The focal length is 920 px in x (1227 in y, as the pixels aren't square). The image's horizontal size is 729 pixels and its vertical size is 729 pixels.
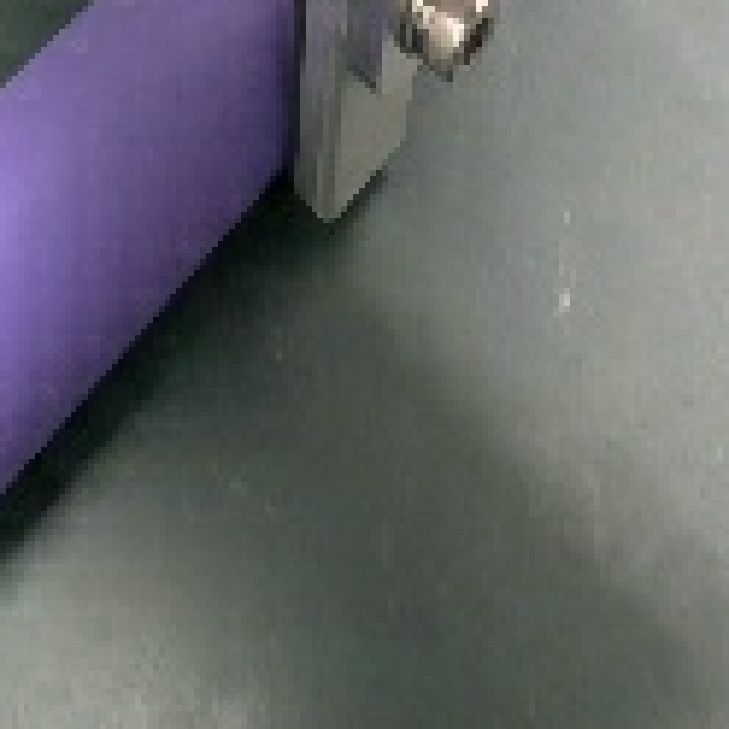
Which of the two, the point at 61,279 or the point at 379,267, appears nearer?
the point at 61,279

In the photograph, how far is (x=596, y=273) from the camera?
0.148 meters

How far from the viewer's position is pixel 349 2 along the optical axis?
12.2 cm

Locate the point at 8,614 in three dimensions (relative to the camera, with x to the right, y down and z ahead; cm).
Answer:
(-4.7, 2.5, 11.9)

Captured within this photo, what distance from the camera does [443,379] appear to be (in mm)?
139

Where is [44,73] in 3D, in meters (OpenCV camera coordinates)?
(-0.046, -0.031, 0.125)

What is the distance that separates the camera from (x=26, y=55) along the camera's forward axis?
0.155m

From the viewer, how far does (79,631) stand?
0.393 ft

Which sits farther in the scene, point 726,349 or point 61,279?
point 726,349

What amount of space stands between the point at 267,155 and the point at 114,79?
28 mm

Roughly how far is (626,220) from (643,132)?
0.015m

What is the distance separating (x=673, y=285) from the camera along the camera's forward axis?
148 mm

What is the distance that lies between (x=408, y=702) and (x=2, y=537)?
0.057 m

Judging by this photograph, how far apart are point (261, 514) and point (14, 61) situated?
0.078 metres

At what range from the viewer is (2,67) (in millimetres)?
154

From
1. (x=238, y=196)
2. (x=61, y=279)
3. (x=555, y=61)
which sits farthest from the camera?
(x=555, y=61)

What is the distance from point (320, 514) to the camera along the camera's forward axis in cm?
12.9

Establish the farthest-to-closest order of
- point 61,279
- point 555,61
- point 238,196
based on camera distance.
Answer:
point 555,61, point 238,196, point 61,279

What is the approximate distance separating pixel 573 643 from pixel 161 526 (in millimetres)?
55

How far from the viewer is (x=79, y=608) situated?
4.75 inches

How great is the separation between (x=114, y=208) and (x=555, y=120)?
7.7 centimetres

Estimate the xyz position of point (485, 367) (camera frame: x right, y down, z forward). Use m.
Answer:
(0.017, 0.000, 0.140)
